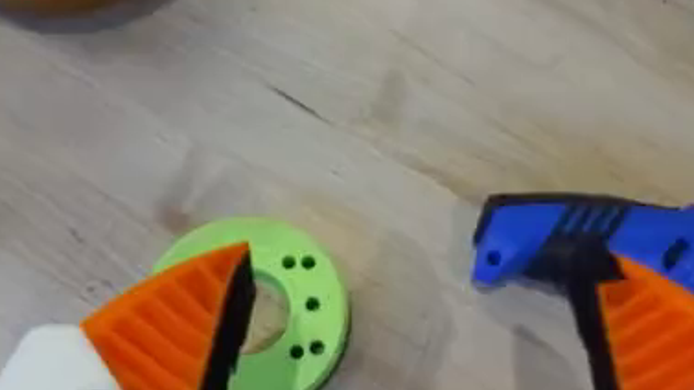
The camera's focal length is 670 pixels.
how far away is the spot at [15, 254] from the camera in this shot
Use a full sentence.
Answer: From the look of it, the spot at [15, 254] is 314 mm from the camera.
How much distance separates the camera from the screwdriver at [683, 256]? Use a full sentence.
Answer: Looking through the camera, the screwdriver at [683, 256] is about 289 mm away.
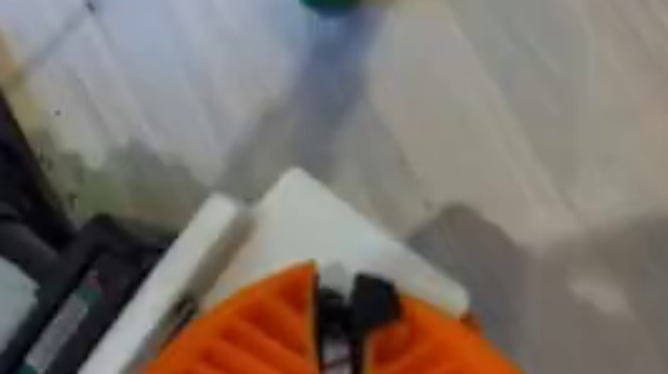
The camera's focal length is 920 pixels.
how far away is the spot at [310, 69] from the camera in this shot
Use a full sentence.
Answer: From the look of it, the spot at [310, 69] is 391 mm from the camera.
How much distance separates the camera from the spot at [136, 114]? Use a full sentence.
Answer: Looking through the camera, the spot at [136, 114] is about 416 mm away.
